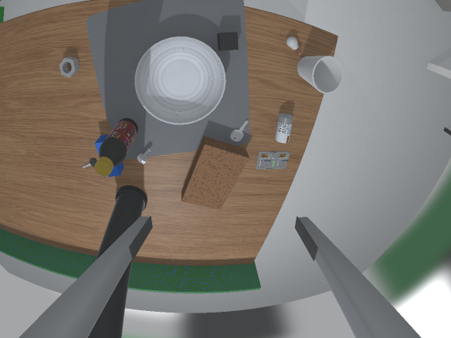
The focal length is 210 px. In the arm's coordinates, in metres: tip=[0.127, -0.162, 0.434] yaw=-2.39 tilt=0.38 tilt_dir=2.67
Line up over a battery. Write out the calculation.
Battery: at (283, 127)
Going straight down, the gripper lands at: (201, 86)
Error right in the image ≈ 0.174 m
Error up in the image ≈ -0.089 m
Image right, in the arm's axes = (cos(yaw), sin(yaw)) = (cos(-2.39), sin(-2.39)) = (-0.731, -0.683)
Image up, in the arm's axes = (-sin(yaw), cos(yaw)) = (0.683, -0.731)
Move = error right × image right + error up × image up = 0.174 × (-0.731, -0.683) + (-0.089) × (0.683, -0.731) = (-0.188, -0.054) m
Goal = tip + move = (0.127, -0.162) + (-0.188, -0.054) = (-0.061, -0.216) m
Length of the move = √((-0.188)² + (-0.054)²) = 0.196 m
Lined up before moving (within 0.02 m)? 0.196 ≥ 0.02, so no
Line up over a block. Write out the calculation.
Block: at (227, 41)
Going straight down, the gripper lands at: (201, 86)
Error right in the image ≈ 0.049 m
Error up in the image ≈ 0.090 m
Image right, in the arm's axes = (cos(yaw), sin(yaw)) = (cos(-2.39), sin(-2.39)) = (-0.731, -0.683)
Image up, in the arm's axes = (-sin(yaw), cos(yaw)) = (0.683, -0.731)
Move = error right × image right + error up × image up = 0.049 × (-0.731, -0.683) + 0.090 × (0.683, -0.731) = (0.026, -0.099) m
Goal = tip + move = (0.127, -0.162) + (0.026, -0.099) = (0.153, -0.261) m
Length of the move = √(0.026² + (-0.099)²) = 0.102 m
Lined up before moving (within 0.02 m)? 0.102 ≥ 0.02, so no
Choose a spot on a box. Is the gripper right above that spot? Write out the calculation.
Box: at (213, 173)
Going straight down, the gripper lands at: (201, 86)
Error right in the image ≈ 0.016 m
Error up in the image ≈ -0.189 m
Image right, in the arm's axes = (cos(yaw), sin(yaw)) = (cos(-2.39), sin(-2.39)) = (-0.731, -0.683)
Image up, in the arm's axes = (-sin(yaw), cos(yaw)) = (0.683, -0.731)
Move = error right × image right + error up × image up = 0.016 × (-0.731, -0.683) + (-0.189) × (0.683, -0.731) = (-0.141, 0.127) m
Goal = tip + move = (0.127, -0.162) + (-0.141, 0.127) = (-0.014, -0.035) m
Length of the move = √((-0.141)² + 0.127²) = 0.190 m
Lined up (within 0.02 m)? 0.190 ≥ 0.02, so no
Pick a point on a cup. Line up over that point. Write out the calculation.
Cup: at (323, 73)
Going straight down, the gripper lands at: (201, 86)
Error right in the image ≈ 0.258 m
Error up in the image ≈ 0.036 m
Image right, in the arm's axes = (cos(yaw), sin(yaw)) = (cos(-2.39), sin(-2.39)) = (-0.731, -0.683)
Image up, in the arm's axes = (-sin(yaw), cos(yaw)) = (0.683, -0.731)
Move = error right × image right + error up × image up = 0.258 × (-0.731, -0.683) + 0.036 × (0.683, -0.731) = (-0.164, -0.203) m
Goal = tip + move = (0.127, -0.162) + (-0.164, -0.203) = (-0.037, -0.365) m
Length of the move = √((-0.164)² + (-0.203)²) = 0.261 m
Lined up before moving (within 0.02 m)? 0.261 ≥ 0.02, so no
